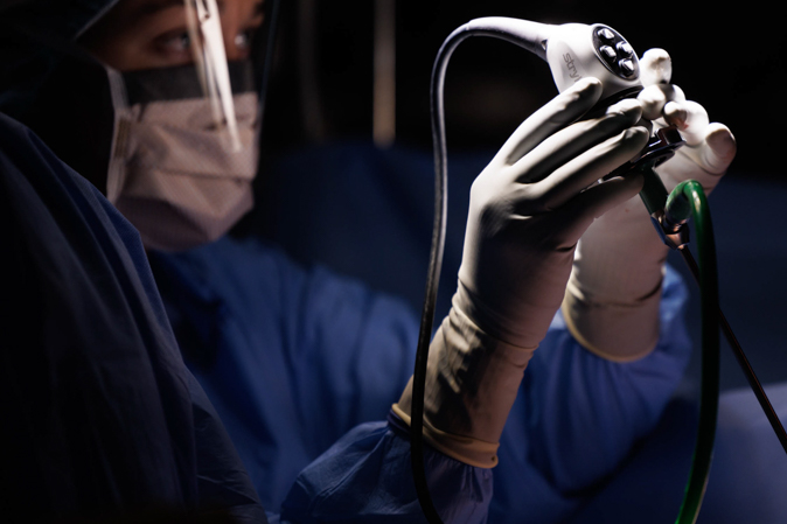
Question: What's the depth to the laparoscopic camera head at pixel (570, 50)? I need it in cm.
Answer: about 72.7cm

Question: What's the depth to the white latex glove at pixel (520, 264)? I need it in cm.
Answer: about 72.2cm

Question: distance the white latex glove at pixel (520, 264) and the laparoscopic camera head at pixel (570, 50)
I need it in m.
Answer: about 0.147m

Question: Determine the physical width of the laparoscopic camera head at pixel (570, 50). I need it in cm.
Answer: about 4.4cm

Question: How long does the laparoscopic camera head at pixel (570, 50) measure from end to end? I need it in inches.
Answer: about 4.6in

